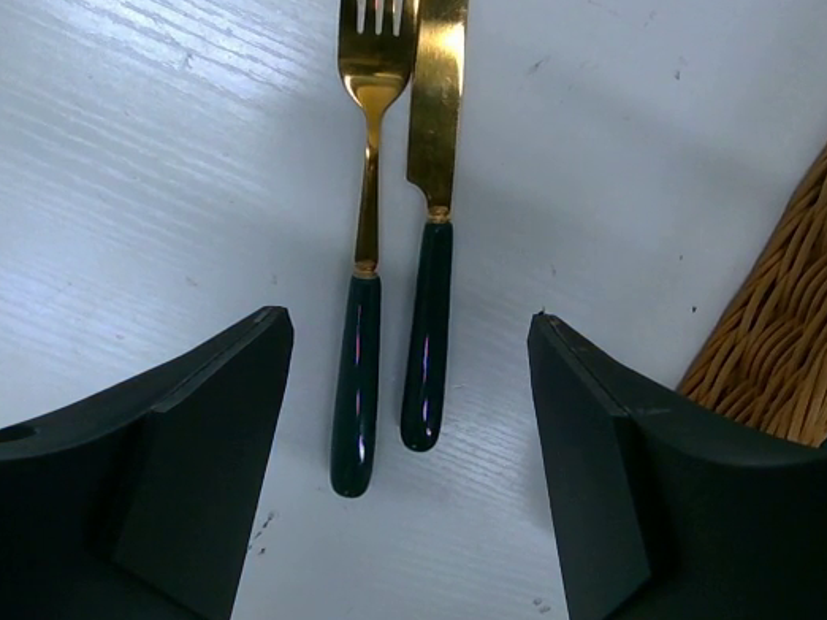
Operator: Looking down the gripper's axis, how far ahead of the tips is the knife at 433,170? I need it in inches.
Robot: 3
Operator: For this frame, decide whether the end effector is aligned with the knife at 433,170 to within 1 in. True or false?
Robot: true
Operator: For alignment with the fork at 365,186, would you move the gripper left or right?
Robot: left
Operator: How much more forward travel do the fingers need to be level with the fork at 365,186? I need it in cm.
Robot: 6
